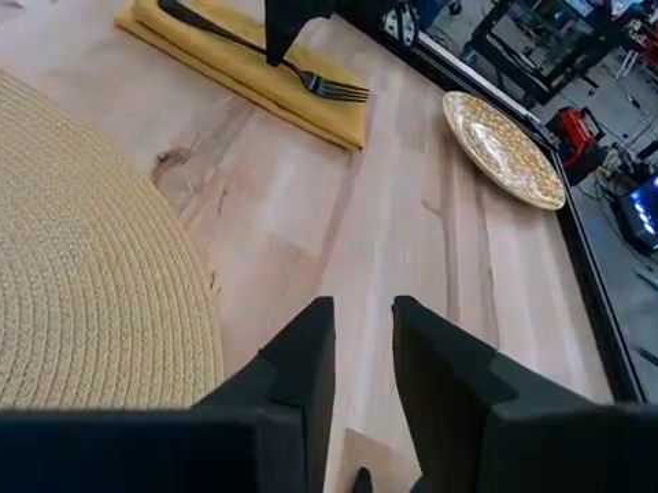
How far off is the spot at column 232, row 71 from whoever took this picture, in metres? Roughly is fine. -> 0.37 metres from the camera.
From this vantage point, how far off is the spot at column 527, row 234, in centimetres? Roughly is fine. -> Close to 52 centimetres.
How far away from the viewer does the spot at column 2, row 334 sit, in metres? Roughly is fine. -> It's about 0.18 metres away.
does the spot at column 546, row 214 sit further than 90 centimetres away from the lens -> no
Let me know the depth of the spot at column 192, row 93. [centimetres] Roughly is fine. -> 35 centimetres from the camera.
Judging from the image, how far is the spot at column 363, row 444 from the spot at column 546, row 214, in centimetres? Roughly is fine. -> approx 46 centimetres
